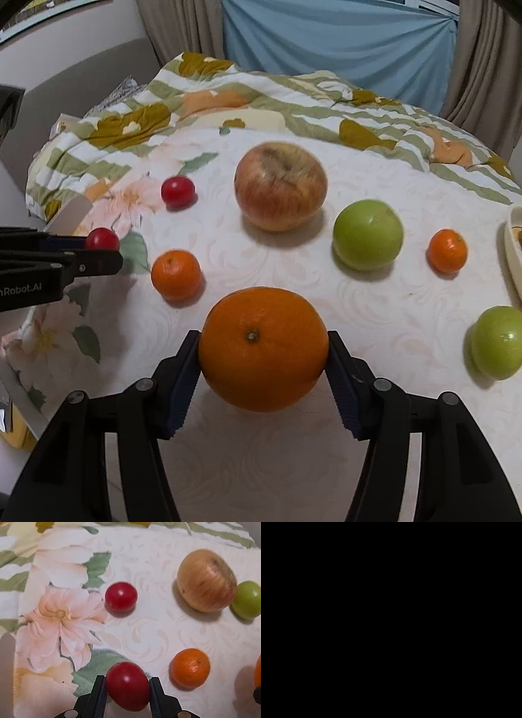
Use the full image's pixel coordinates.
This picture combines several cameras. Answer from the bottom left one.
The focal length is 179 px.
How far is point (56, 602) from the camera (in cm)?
17.7
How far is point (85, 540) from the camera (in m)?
0.23
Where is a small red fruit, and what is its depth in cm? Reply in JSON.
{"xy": [128, 692], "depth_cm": 10.0}
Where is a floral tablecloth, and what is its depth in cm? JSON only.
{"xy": [158, 632], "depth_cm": 18.1}
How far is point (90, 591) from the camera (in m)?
0.19
